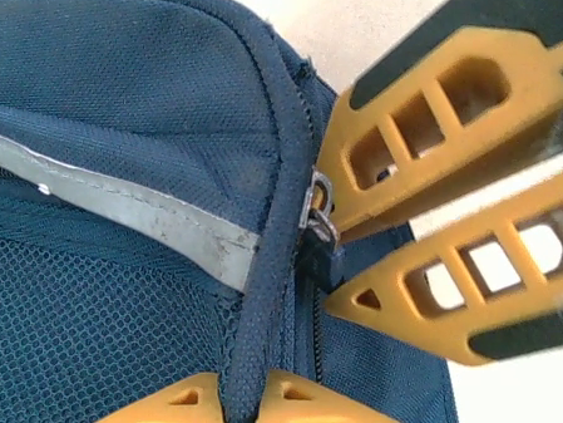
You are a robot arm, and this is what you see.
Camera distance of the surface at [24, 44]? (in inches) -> 4.5
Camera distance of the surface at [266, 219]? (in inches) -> 3.2
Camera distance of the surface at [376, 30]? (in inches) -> 12.3
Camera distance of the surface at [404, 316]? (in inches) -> 3.9
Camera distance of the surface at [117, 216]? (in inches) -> 3.6
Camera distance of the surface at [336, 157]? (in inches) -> 4.3
